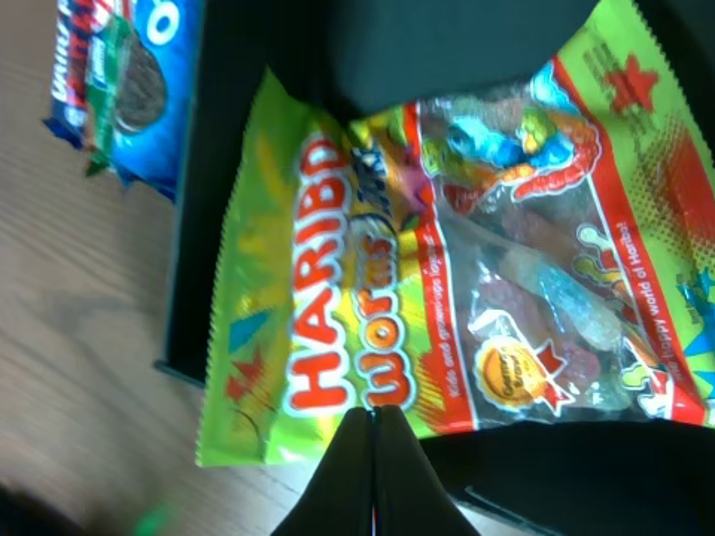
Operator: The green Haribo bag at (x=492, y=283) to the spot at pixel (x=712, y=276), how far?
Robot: Roughly 62 mm
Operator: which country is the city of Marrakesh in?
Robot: Marrakesh is in Morocco.
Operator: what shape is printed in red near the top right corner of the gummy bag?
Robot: a red star
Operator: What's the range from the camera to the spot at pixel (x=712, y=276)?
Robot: Roughly 135 mm
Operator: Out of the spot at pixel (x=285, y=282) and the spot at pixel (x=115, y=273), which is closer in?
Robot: The spot at pixel (x=285, y=282)
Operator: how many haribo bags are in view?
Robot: just one
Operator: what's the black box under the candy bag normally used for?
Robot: It's for holding or storing things.
